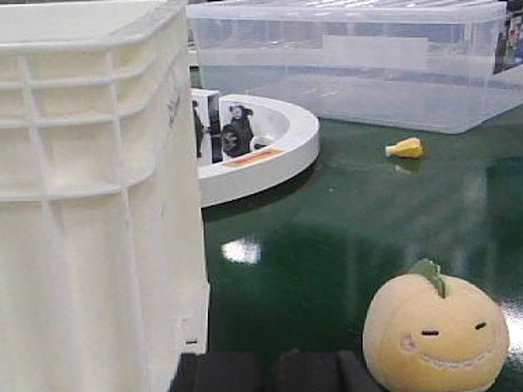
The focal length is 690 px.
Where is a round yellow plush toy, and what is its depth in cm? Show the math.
Position in the image: (437, 338)
Edge pixels: (371, 304), (497, 374)
Span in pixels = √((497 − 371)² + (374 − 304)²) = 144 px
True span ≈ 7.9 cm
Depth = focal length × true span ÷ span in pixels = 690 × 7.9 ÷ 144 = 37.9 cm
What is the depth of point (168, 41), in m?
0.301
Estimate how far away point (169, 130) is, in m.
0.318
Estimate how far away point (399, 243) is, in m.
0.630
